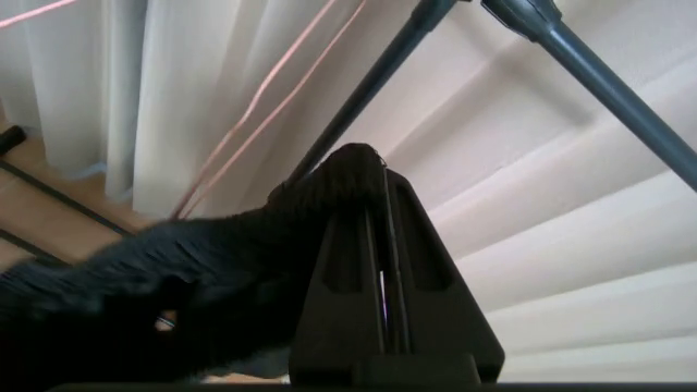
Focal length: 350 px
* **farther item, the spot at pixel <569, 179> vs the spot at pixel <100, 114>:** The spot at pixel <100, 114>
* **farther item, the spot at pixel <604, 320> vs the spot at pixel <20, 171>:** The spot at pixel <20, 171>
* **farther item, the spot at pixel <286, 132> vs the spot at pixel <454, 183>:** The spot at pixel <286, 132>
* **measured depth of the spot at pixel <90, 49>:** 0.766 m
